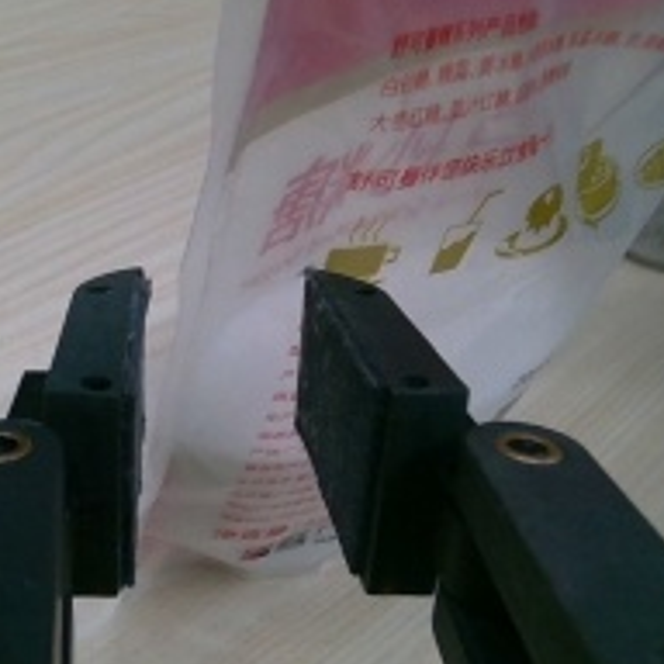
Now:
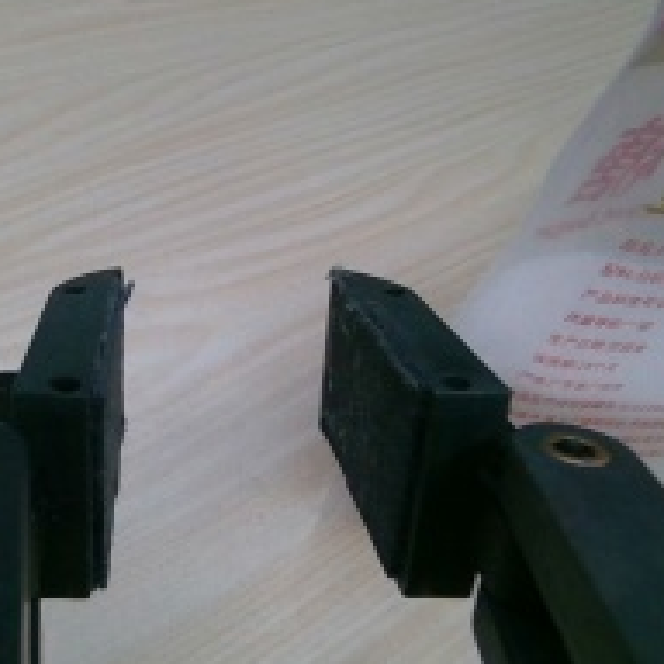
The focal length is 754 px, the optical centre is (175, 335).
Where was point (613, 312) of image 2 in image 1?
hidden
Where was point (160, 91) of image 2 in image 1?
[33, 149]
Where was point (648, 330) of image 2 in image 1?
hidden
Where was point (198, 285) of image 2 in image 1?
hidden
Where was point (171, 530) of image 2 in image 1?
out of view
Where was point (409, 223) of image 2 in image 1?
hidden
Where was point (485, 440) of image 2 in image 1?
on the gripper
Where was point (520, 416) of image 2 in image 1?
hidden
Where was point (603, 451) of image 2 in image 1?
on the gripper
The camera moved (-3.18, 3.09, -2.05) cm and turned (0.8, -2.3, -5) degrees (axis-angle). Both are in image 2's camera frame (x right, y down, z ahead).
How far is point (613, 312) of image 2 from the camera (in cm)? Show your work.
Same point in image 1: hidden, so can't triangulate
Estimated depth ≈ 13.7 cm
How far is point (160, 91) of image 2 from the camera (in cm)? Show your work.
Same point in image 1: (33, 149)
Lens distortion: small
With the camera's turn undone = (33, 149) rotated by (-0.8, 2.3, 5) degrees = (81, 151)
Shift in x = 81 - 160 = -79 px
Pixels from centre = 81 - 175 = -94 px
Depth = (focal length · move right - pixels from centre · move ahead) / shift = (754 · (-3.18) - (-94) · (-2.05)) / (-79) = (-2397.72 - 192.7) / (-79) = -2590.42 / (-79) = 32.8 cm
